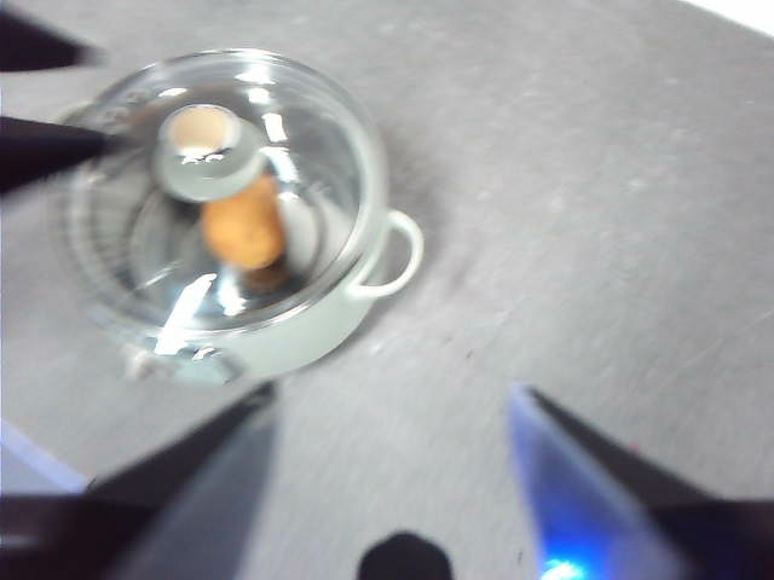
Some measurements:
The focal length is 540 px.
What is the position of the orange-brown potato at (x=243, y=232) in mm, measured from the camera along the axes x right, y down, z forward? (-119, -43, 424)
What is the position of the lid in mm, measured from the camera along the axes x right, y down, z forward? (-122, -64, 420)
